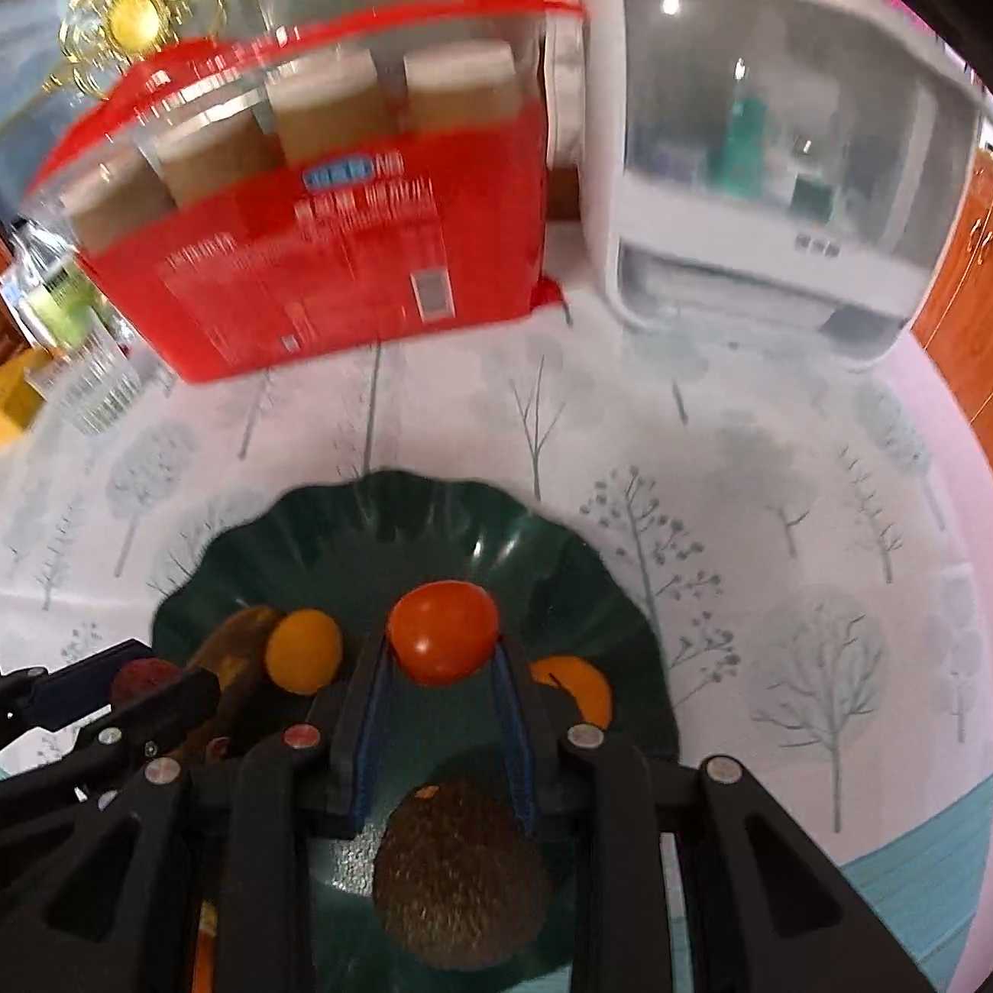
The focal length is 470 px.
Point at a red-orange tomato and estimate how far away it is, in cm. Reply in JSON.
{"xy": [444, 631], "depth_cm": 11.0}
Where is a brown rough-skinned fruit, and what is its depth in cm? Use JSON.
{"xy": [459, 871], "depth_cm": 10.9}
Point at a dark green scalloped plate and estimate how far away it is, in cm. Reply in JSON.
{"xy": [409, 528], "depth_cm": 21.1}
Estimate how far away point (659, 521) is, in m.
0.212
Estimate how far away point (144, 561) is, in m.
0.247
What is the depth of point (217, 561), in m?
0.210
